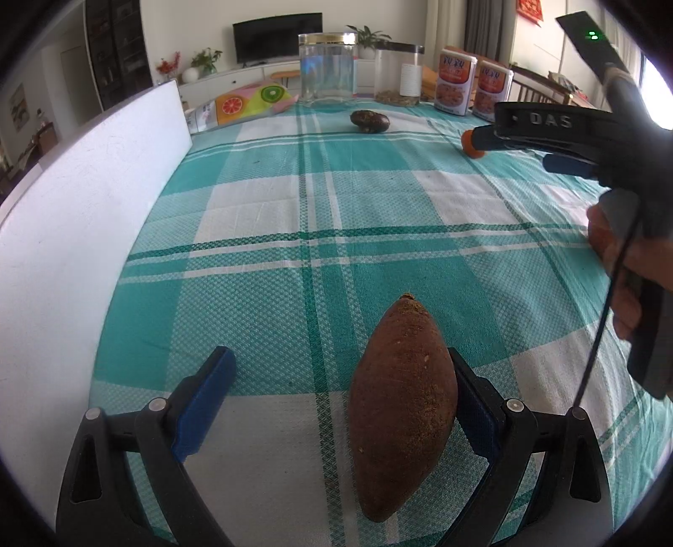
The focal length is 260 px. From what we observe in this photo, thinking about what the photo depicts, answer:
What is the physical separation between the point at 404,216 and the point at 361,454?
0.149 metres

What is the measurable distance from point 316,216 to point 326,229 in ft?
0.046

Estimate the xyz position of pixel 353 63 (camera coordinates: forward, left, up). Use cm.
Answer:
(28.6, -3.0, 31.7)

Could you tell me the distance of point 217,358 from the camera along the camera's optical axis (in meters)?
0.097

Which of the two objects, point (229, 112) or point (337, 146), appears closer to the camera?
point (337, 146)

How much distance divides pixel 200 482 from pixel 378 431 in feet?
0.272

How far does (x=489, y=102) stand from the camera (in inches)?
12.82

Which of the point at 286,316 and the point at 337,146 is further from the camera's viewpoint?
the point at 337,146

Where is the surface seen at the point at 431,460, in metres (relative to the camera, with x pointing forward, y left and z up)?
(0.064, -0.032, -0.058)

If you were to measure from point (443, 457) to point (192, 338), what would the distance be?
13.3 cm

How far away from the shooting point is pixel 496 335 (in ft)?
0.386

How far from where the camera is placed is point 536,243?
0.159 m

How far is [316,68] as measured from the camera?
0.293 m

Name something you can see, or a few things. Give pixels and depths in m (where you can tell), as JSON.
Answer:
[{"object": "checked tablecloth", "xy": [294, 202], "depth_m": 0.183}, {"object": "dark fruit", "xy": [370, 121], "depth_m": 0.252}, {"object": "brown oblong fruit", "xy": [404, 408], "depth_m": 0.071}, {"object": "orange", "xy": [467, 142]}]

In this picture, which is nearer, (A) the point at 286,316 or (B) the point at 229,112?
(A) the point at 286,316

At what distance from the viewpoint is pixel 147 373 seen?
0.105 metres

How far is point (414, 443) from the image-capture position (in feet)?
0.211

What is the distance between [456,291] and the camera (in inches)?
5.31
